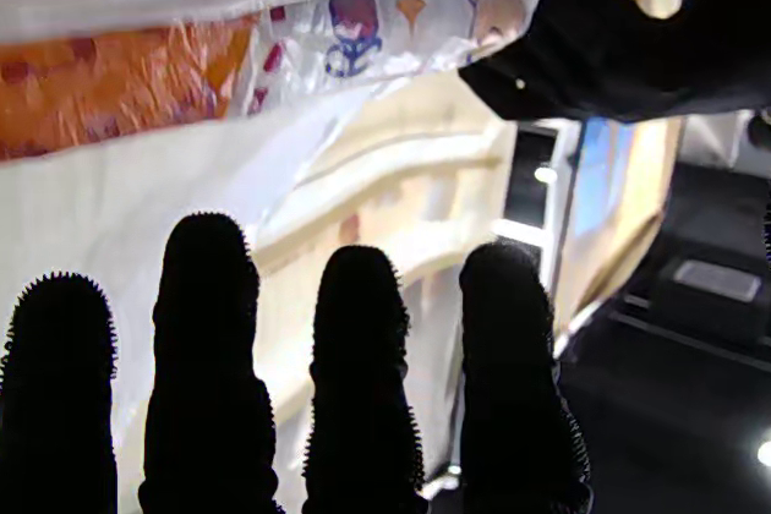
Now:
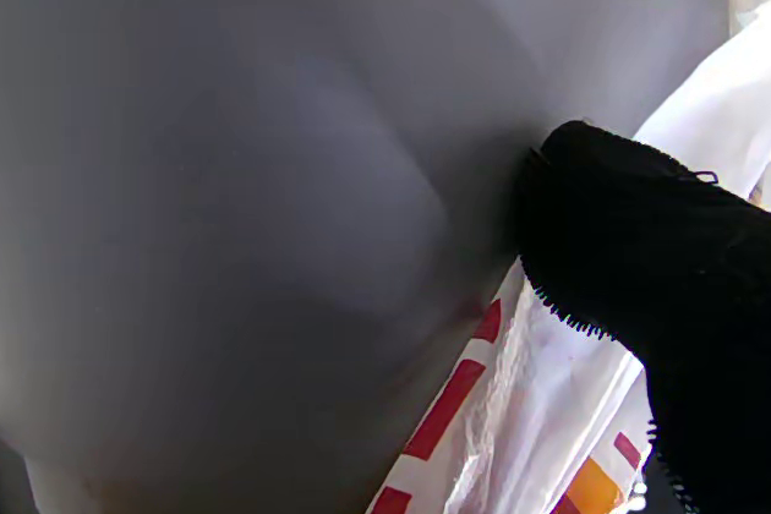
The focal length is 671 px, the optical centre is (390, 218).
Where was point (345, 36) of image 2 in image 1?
out of view
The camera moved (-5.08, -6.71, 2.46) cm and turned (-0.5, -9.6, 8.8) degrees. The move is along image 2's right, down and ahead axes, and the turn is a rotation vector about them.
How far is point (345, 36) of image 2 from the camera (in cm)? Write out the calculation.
Same point in image 1: out of view, so can't triangulate
Depth ≈ 8.3 cm
